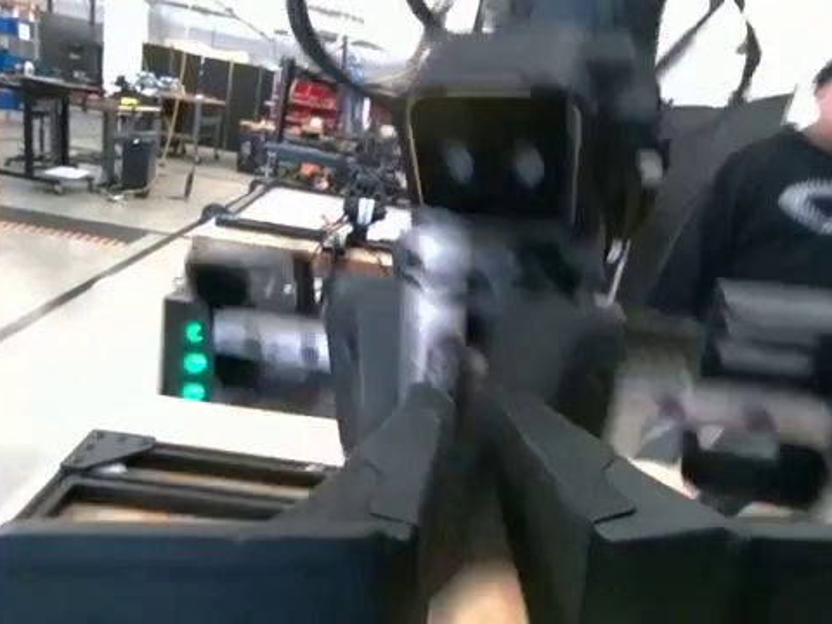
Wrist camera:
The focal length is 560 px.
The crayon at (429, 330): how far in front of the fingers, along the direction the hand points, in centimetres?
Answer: 2.8 centimetres
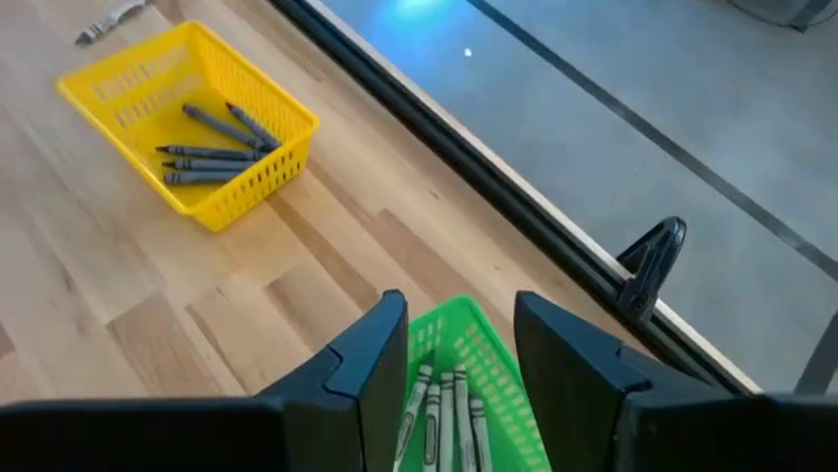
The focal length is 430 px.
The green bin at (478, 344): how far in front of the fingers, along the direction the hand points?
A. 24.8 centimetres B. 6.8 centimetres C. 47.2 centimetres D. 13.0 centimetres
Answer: D
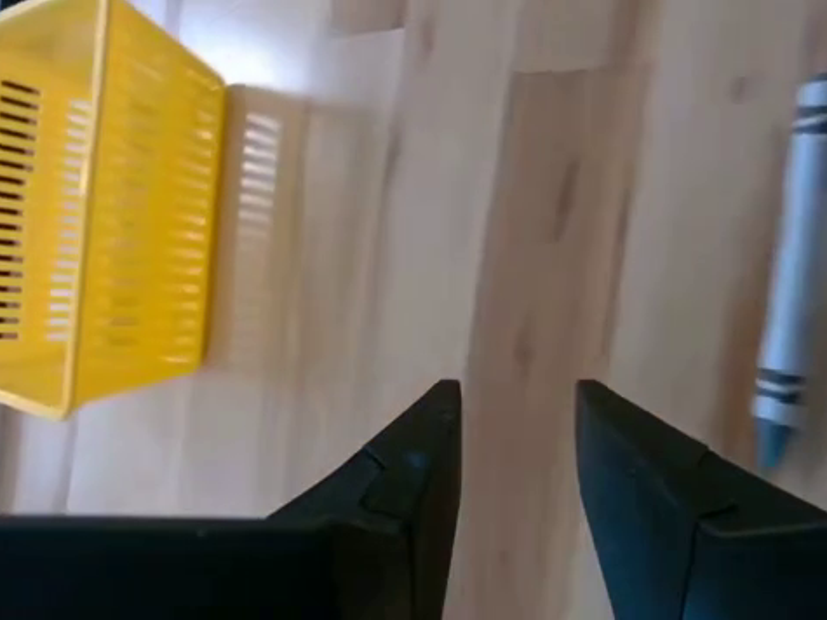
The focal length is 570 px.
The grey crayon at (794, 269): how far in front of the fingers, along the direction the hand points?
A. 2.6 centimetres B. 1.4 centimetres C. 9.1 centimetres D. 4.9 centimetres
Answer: A
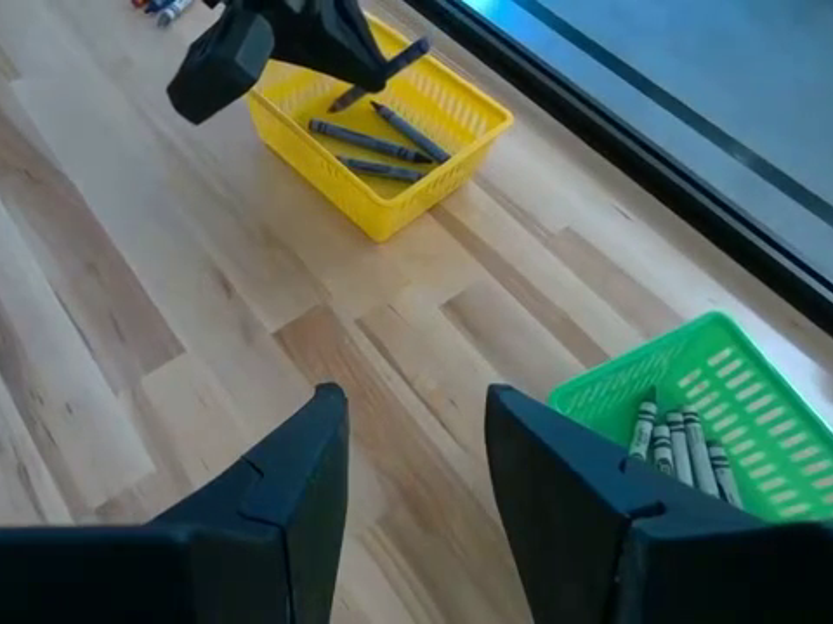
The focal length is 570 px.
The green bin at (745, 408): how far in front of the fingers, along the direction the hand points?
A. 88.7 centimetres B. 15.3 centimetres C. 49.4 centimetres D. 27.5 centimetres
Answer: B
